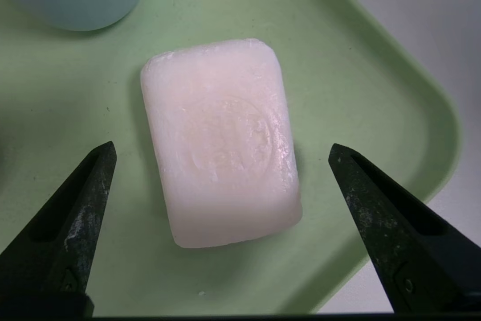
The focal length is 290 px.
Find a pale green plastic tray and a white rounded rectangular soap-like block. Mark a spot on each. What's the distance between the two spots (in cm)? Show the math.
Pale green plastic tray: at (385, 84), depth ≈ 14.5 cm
White rounded rectangular soap-like block: at (222, 140), depth ≈ 12.0 cm
Offset across the image ≈ 9.0 cm
Depth offset = 14.5 - 12.0 = 2.5 cm
Total distance = √(offset across the image² + depth offset²) = √(9.0² + 2.5²) = 9.3 cm
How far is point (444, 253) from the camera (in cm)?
6.8
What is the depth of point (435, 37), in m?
0.14
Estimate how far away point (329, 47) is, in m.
0.14
